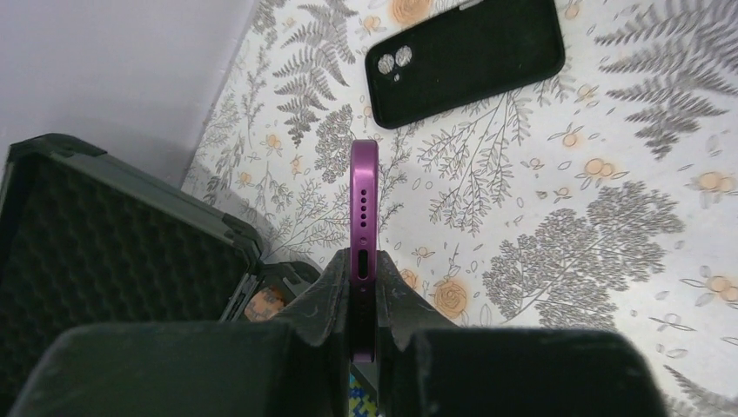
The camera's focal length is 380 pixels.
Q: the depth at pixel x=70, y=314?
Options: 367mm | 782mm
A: 367mm
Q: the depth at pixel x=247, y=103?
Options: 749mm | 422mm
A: 422mm
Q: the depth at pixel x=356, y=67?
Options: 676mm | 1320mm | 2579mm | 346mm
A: 346mm
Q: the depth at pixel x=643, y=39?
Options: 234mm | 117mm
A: 234mm
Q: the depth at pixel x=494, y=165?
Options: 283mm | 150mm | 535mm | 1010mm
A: 283mm
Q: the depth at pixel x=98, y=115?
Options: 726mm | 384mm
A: 384mm
